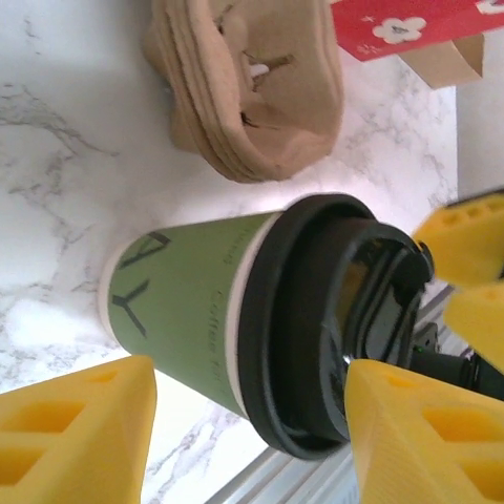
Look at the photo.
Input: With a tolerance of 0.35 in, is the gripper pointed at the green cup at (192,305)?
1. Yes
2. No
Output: 2.
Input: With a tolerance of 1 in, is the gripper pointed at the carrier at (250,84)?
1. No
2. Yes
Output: 1.
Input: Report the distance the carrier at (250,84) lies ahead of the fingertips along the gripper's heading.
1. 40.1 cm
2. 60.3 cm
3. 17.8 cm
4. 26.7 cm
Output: 3.
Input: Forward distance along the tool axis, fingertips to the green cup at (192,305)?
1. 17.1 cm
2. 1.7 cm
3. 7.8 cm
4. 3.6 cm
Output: 4.
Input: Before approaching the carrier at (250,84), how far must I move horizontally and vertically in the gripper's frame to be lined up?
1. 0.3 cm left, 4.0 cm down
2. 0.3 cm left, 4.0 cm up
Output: 2.
